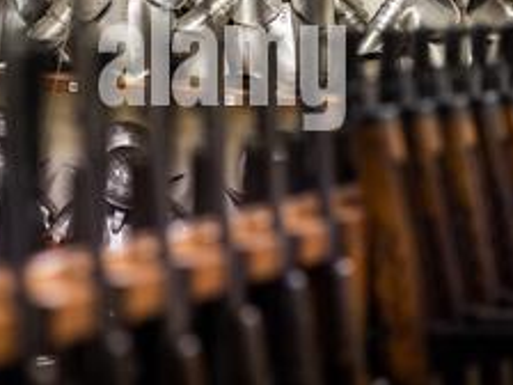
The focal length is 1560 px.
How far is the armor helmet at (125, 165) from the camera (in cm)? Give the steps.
Endpoints: (128, 120), (119, 209)
Real span ≈ 30.4 cm
Apparent span = sqrt((128 - 119)^2 + (209 - 120)^2) = 89 px
Depth = focal length * real span / apparent span = 1560 * 30.4 / 89 = 532.9 cm
